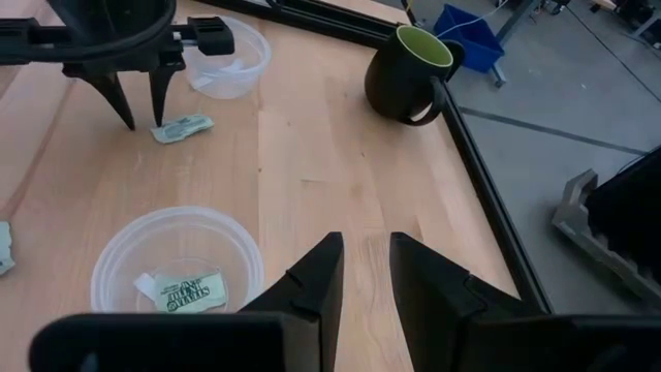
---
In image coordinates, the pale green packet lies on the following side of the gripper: left.
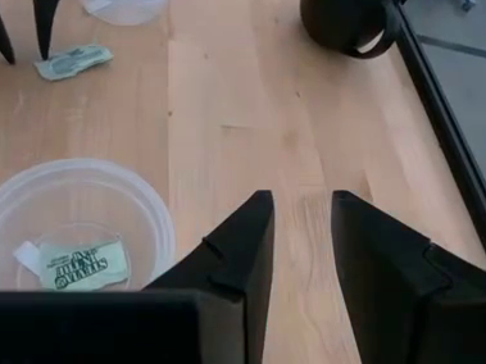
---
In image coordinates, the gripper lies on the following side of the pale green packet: right.
